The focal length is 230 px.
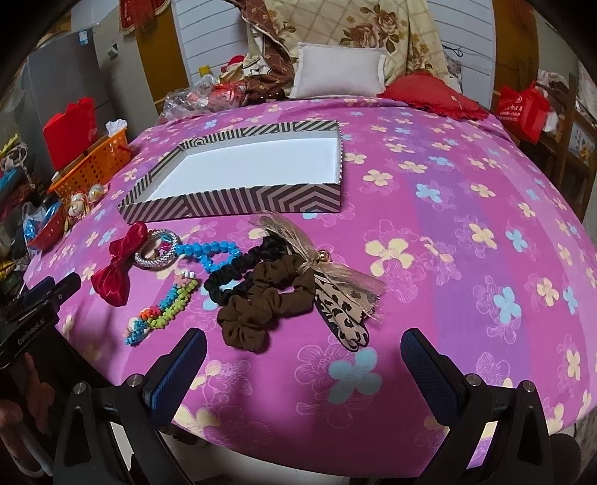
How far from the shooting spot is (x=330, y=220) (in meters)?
0.233

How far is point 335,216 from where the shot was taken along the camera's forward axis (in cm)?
23.5

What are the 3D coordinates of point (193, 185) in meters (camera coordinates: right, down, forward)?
(-0.170, -0.125, 0.321)

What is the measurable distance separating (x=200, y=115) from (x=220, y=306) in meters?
0.938

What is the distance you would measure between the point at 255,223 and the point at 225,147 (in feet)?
0.878

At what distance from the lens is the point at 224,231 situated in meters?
0.241

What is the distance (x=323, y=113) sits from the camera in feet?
1.630

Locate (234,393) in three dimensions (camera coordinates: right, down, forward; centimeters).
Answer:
(-4.6, 8.8, 13.7)

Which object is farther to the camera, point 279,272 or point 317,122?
point 317,122

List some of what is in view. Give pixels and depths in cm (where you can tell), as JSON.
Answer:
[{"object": "colourful bead bracelet", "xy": [164, 310]}, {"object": "leopard bow", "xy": [343, 310], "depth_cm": 15.2}, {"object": "red bow", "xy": [116, 267], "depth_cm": 21.0}, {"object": "silver bracelet", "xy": [157, 248]}, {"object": "brown scrunchie", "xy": [265, 302], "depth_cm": 16.2}, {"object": "black scrunchie", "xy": [239, 272], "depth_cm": 19.5}]

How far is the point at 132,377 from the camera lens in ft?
0.201

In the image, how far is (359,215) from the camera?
233 millimetres

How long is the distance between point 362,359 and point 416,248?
0.384 ft

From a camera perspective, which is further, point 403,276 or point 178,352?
point 403,276

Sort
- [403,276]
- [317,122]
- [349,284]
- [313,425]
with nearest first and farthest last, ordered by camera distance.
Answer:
[313,425]
[349,284]
[403,276]
[317,122]

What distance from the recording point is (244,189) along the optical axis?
22.2cm

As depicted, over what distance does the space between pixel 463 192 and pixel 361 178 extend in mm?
148

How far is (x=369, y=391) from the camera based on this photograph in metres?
0.129
